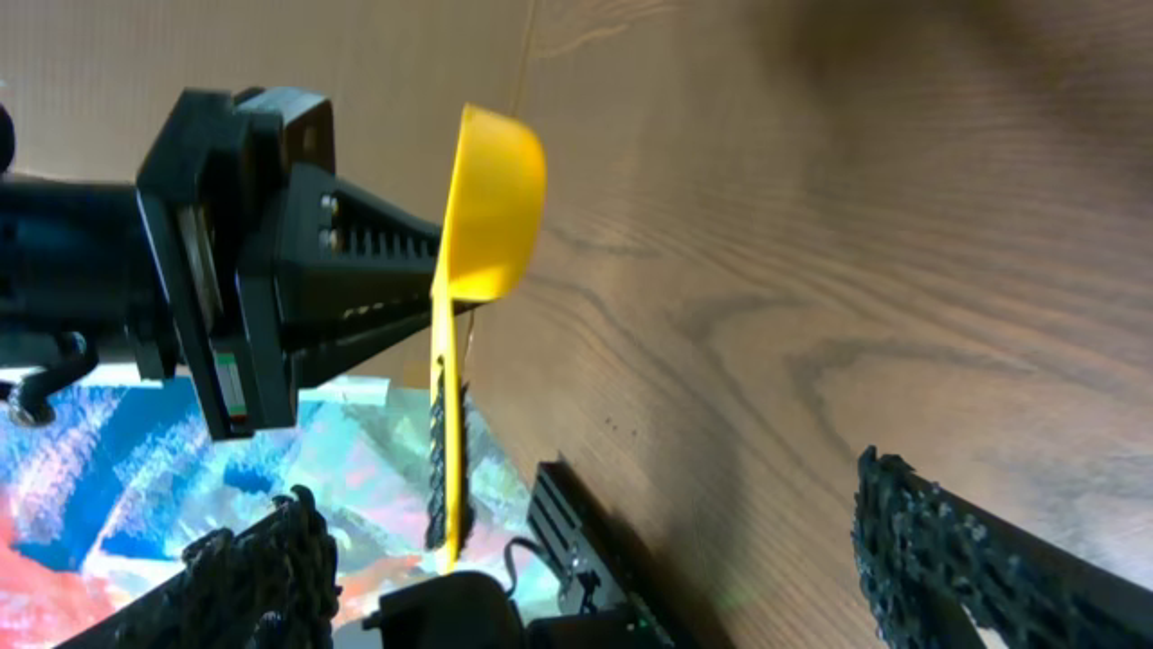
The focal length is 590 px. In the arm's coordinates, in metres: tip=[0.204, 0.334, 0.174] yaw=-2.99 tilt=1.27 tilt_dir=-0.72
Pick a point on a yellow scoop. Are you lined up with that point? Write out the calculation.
Yellow scoop: at (498, 168)
Going straight down, the gripper lands at: (1138, 552)
Error right in the picture ≈ -0.050 m
Error up in the picture ≈ 0.106 m
Picture right, in the arm's axes = (cos(yaw), sin(yaw)) = (cos(-2.99), sin(-2.99)) = (-0.989, -0.151)
Picture up, in the arm's axes = (-sin(yaw), cos(yaw)) = (0.151, -0.989)
Move = error right × picture right + error up × picture up = -0.050 × (-0.989, -0.151) + 0.106 × (0.151, -0.989) = (0.065, -0.097) m
New position = tip + move = (0.204, 0.334) + (0.065, -0.097) = (0.269, 0.237) m
Length of the move = √(0.065² + (-0.097)²) = 0.117 m
Lined up (within 0.02 m)? 0.117 ≥ 0.02, so no
